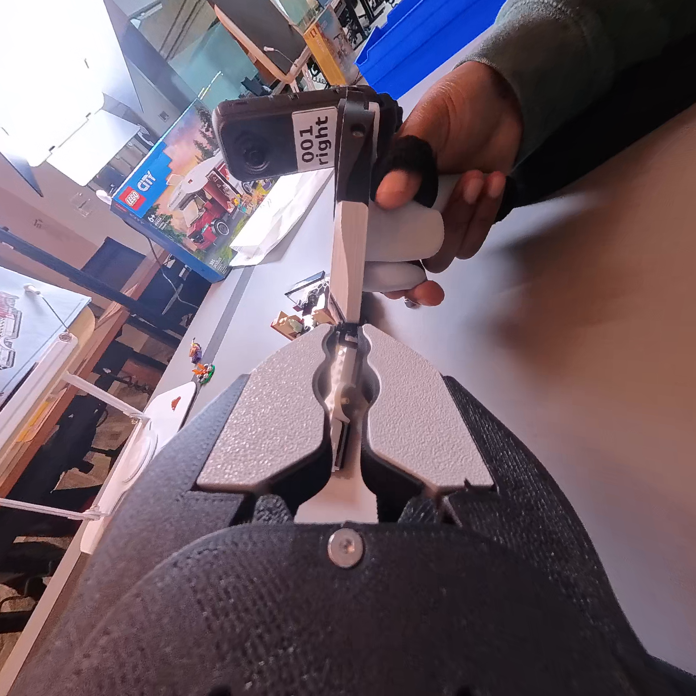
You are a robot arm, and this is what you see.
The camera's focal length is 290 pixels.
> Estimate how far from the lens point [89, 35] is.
Roughly 478 mm
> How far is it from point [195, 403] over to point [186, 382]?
Roughly 79 mm
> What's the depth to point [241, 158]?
Roughly 198 mm
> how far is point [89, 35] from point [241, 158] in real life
Roughly 589 mm
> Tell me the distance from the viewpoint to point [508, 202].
Roughly 185 mm
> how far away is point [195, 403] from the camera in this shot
Roughly 415 mm
